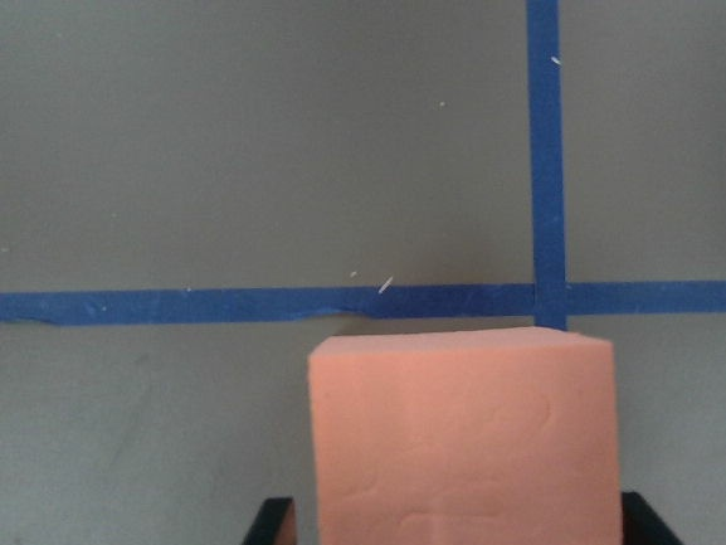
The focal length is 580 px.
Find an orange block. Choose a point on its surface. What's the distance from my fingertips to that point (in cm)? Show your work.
Where the fingertips would meet: at (448, 514), depth: about 16.0 cm
Orange block: at (464, 460), depth: about 11.5 cm
Forward = object depth - fingertip depth = 11.5 - 16.0 = -4.5 cm
Right of the fingertips: about 0.0 cm
Down from the fingertips: about -2.7 cm
Straight-line distance = sqrt(forward^2 + right^2 + down^2) = sqrt((-4.5)^2 + 0.0^2 + (-2.7)^2) = 5.2 cm
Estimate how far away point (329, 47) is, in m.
0.17
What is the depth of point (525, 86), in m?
0.18
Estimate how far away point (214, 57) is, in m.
0.17
